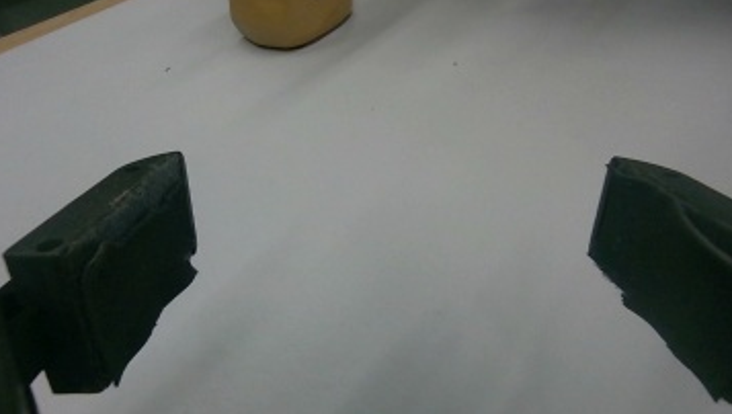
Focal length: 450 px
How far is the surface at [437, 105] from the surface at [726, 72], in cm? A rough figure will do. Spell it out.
fifteen centimetres
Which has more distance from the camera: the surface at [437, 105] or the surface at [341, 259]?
the surface at [437, 105]
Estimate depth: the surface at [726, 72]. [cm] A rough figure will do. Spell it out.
twenty-three centimetres
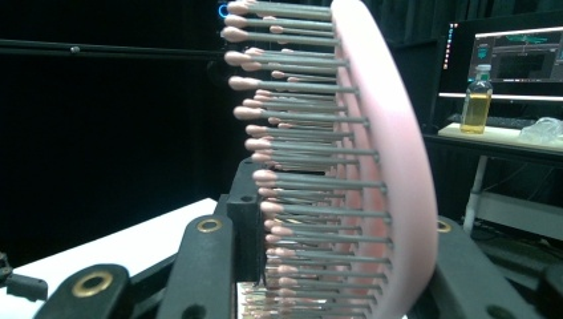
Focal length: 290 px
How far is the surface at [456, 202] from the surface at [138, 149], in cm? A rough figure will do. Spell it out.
one hundred sixty-one centimetres
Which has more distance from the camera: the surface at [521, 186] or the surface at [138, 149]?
the surface at [521, 186]
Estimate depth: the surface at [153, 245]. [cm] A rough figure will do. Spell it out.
fifty-one centimetres
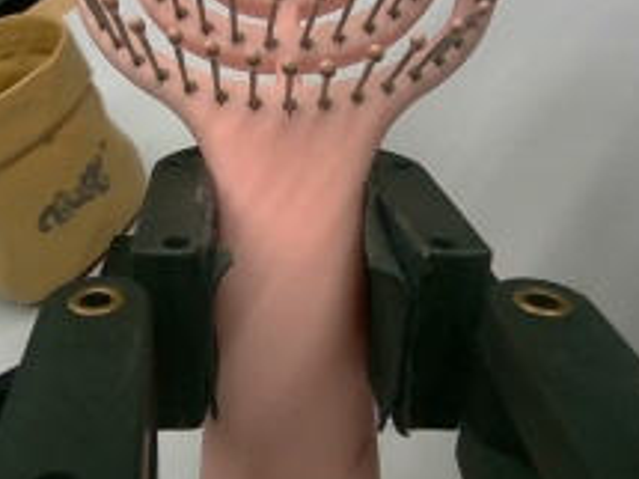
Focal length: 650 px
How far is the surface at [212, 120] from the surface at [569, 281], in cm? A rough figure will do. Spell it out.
fourteen centimetres
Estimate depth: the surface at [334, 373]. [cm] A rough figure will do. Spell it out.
eight centimetres
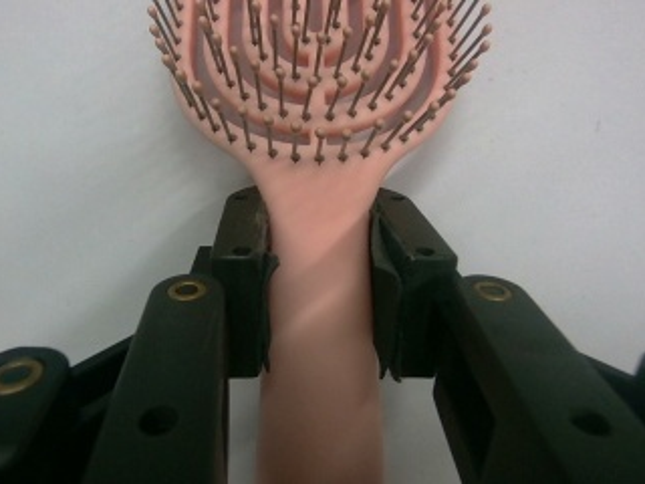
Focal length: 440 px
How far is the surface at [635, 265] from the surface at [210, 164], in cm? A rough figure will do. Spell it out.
eleven centimetres
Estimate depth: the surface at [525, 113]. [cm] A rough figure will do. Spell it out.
twelve centimetres
